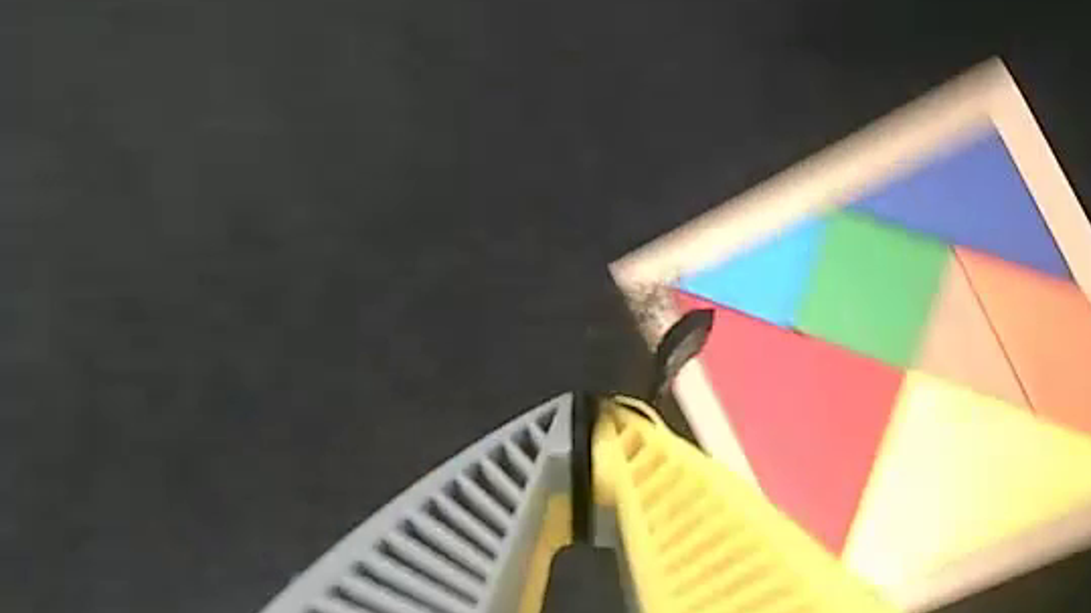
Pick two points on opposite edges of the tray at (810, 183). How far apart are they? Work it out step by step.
True size ~ 12.7 cm
Edges: (805, 163), (1022, 572)
Size in the image = sqrt((1022 - 805)**2 + (572 - 163)**2) = 463 px
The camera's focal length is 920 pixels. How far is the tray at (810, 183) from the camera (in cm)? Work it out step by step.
Distance = focal length * true size / size in the image = 920 * 12.7 / 463 = 25.2 cm
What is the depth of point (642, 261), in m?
0.27
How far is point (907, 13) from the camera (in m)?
0.26
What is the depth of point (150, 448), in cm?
29.8
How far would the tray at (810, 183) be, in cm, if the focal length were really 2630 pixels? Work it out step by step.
Distance = focal length * true size / size in the image = 2630 * 12.7 / 463 = 72.1 cm
